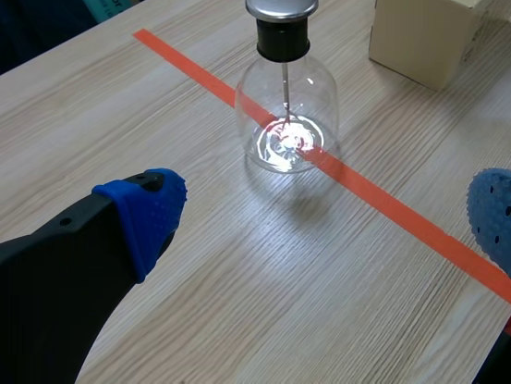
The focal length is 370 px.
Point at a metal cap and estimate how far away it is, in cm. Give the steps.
Position in the image: (282, 0)
Endpoints: (246, 1), (318, 1)
Span in pixels = 318 - 246 = 72 px
Actual span ≈ 4.8 cm
Depth = focal length * actual span / span in pixels = 370 * 4.8 / 72 = 24.7 cm
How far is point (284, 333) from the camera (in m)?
0.266
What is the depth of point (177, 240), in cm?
31.3
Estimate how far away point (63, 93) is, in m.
0.431
